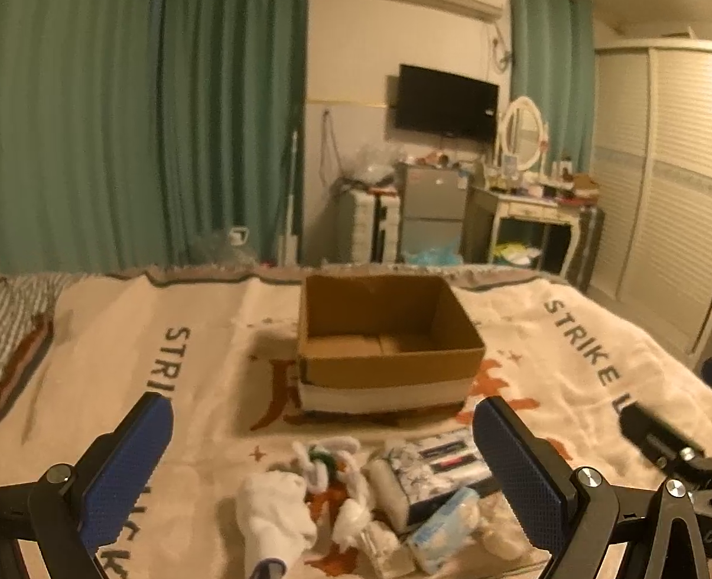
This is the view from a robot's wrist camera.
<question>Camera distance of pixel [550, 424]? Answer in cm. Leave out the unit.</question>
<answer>42</answer>
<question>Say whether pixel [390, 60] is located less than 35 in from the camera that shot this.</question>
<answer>No.</answer>
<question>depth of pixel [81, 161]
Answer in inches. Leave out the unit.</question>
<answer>41</answer>
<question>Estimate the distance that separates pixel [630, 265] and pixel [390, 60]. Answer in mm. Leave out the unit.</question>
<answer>2099</answer>
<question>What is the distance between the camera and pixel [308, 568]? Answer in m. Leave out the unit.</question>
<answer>0.25</answer>
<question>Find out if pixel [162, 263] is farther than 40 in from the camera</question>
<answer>Yes.</answer>
